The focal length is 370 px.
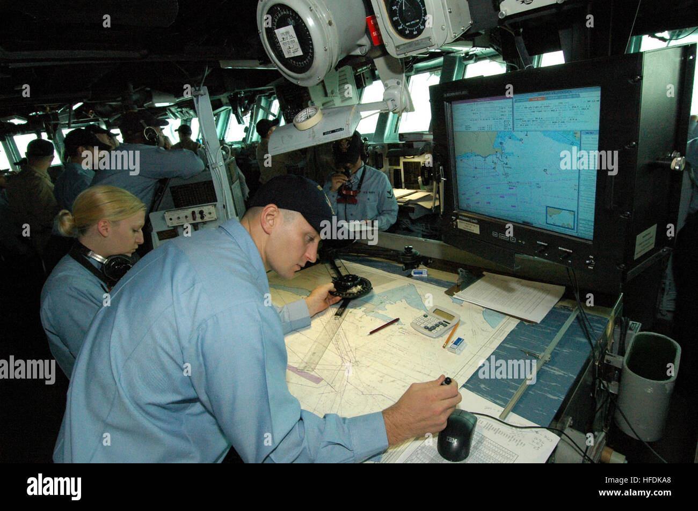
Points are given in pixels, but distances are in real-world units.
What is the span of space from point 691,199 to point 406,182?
94.9 inches

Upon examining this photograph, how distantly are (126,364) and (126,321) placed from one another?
0.10 metres

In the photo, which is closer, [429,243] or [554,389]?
[554,389]

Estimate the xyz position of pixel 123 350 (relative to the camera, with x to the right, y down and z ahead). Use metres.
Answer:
(-0.55, 0.23, 0.89)

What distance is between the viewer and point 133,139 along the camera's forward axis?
3.04 metres

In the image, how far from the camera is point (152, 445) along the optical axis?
930mm

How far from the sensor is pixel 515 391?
1.12 meters

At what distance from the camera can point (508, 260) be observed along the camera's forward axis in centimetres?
141

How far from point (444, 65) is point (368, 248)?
3.79 m

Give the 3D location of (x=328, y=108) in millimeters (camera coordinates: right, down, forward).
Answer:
(-75, -546, 1357)

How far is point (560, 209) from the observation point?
47.3 inches

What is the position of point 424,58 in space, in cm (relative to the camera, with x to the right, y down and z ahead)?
(92, -241, 446)

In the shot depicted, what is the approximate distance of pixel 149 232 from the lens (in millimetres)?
3002

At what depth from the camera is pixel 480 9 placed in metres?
1.21

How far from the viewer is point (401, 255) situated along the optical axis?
79.4 inches

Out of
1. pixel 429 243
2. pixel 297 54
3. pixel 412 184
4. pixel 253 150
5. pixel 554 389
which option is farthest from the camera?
pixel 253 150

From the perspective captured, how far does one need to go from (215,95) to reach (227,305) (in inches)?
191

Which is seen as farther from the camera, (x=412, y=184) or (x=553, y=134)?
(x=412, y=184)

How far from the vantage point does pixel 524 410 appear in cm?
105

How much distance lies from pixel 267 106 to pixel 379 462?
10131 millimetres

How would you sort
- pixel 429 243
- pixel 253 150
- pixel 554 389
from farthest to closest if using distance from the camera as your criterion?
pixel 253 150 > pixel 429 243 > pixel 554 389

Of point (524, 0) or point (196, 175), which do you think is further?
point (196, 175)

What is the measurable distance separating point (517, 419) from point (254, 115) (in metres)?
10.5
